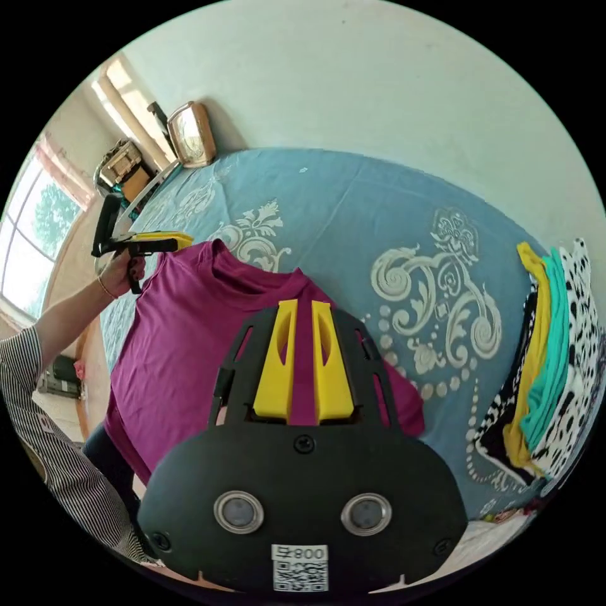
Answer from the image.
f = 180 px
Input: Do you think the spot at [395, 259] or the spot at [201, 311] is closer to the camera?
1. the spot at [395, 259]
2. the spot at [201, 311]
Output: 1. the spot at [395, 259]
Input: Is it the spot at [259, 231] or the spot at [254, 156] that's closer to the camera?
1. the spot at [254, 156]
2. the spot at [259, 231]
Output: 2. the spot at [259, 231]
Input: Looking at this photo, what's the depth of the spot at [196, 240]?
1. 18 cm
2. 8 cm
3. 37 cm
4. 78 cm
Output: 3. 37 cm
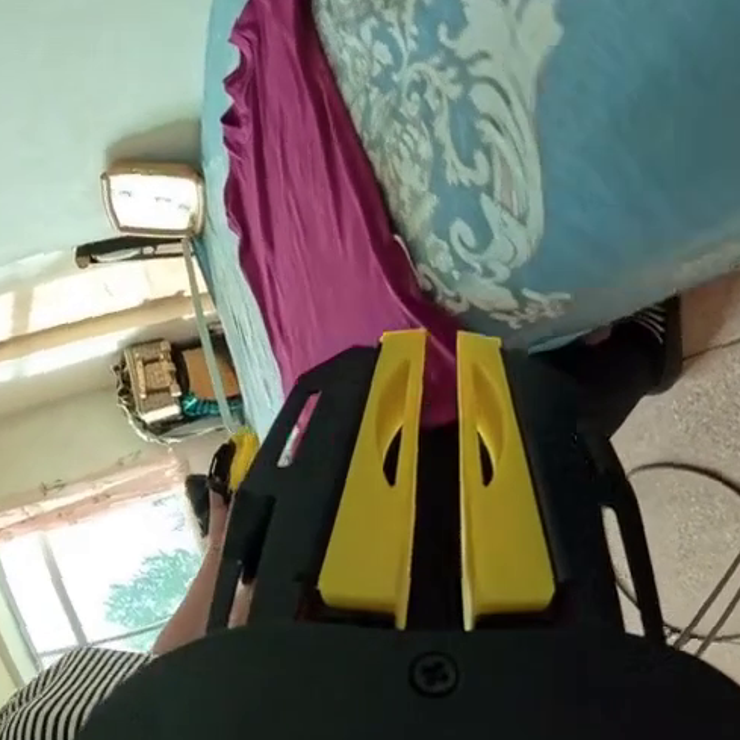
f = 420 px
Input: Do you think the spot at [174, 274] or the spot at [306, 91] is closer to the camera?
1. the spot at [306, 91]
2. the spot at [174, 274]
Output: 1. the spot at [306, 91]
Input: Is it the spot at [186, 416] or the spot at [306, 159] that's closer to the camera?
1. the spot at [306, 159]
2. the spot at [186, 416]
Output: 1. the spot at [306, 159]
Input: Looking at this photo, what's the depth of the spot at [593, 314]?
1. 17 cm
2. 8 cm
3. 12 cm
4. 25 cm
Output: 4. 25 cm
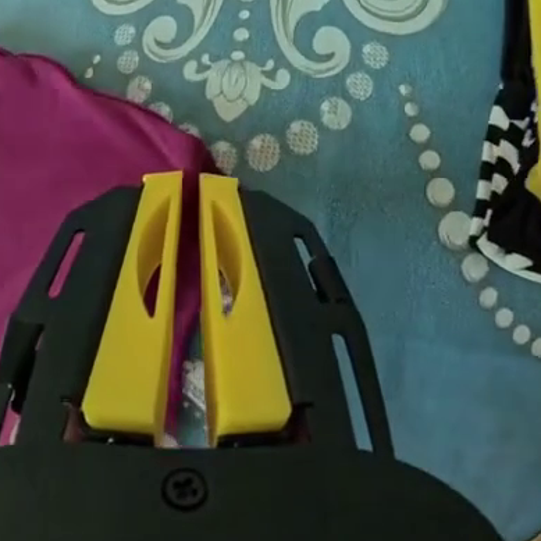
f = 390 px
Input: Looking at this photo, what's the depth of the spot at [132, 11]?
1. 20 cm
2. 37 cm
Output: 1. 20 cm
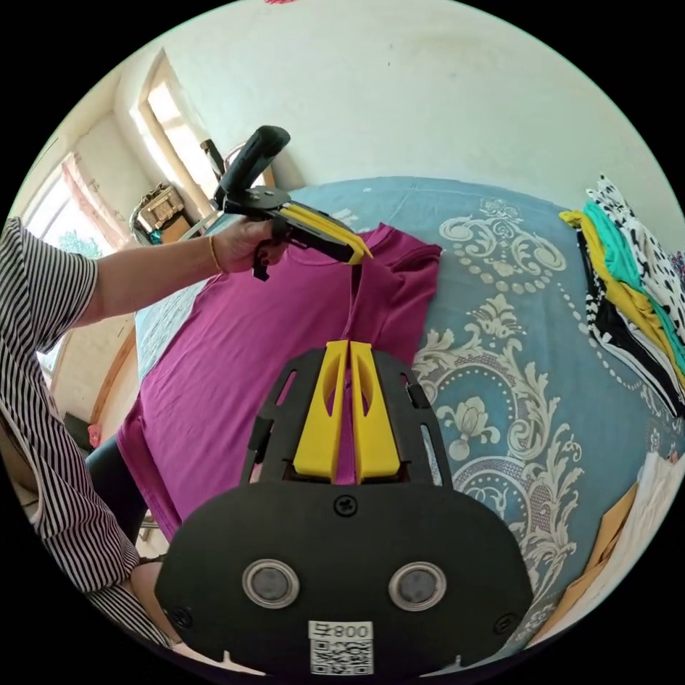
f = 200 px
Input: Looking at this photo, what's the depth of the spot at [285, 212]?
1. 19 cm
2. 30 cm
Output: 1. 19 cm
